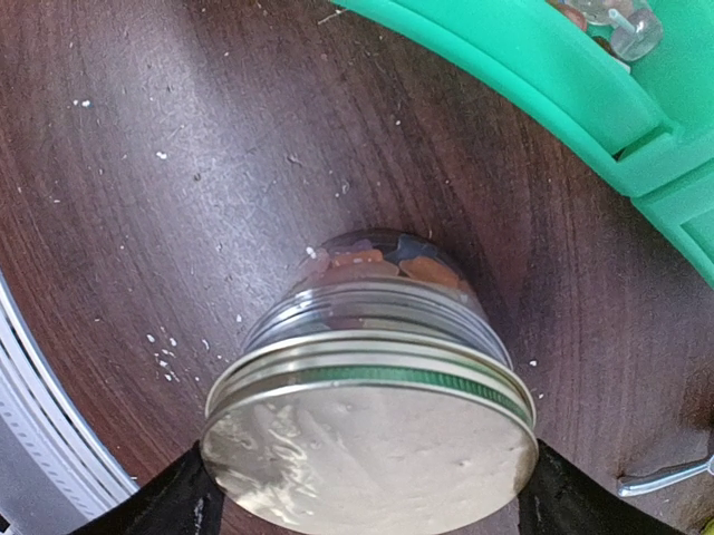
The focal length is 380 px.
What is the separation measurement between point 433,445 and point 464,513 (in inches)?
1.49

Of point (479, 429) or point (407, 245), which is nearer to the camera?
point (479, 429)

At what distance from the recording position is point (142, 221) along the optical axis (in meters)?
0.143

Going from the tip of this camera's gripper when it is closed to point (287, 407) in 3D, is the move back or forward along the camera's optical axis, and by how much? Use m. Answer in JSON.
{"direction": "back", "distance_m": 0.023}

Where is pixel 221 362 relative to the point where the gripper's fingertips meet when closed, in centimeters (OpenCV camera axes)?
(-6.8, -0.9, 7.3)

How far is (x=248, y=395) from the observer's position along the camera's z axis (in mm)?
69

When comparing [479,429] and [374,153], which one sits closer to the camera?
[479,429]

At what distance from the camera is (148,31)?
0.380ft

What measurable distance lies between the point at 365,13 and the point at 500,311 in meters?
0.119

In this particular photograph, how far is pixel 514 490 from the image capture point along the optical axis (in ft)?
0.273

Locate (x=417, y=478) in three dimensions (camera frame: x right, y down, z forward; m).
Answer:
(0.013, 0.051, 0.080)

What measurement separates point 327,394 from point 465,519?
0.221 ft

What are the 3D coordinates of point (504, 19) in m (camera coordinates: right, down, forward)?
(0.033, -0.057, 0.071)

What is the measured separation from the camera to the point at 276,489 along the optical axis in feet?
0.272

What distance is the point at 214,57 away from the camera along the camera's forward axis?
0.393ft

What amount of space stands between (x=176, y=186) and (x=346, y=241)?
0.239ft

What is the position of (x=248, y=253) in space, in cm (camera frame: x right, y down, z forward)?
(-4.5, -0.4, 14.5)

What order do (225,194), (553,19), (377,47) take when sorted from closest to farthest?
(553,19) → (377,47) → (225,194)

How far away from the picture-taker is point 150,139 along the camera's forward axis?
13.1 cm

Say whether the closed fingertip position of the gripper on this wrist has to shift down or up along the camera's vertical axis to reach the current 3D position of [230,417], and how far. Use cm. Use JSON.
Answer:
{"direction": "up", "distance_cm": 2.3}

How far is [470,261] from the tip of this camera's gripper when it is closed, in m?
0.084

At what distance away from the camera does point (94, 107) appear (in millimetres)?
127

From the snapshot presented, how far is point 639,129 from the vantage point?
0.251 ft

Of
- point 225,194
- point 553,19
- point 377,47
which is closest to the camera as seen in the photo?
point 553,19

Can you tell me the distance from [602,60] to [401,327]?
79 millimetres

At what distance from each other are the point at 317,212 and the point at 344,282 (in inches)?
1.86

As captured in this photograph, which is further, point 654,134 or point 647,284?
point 647,284
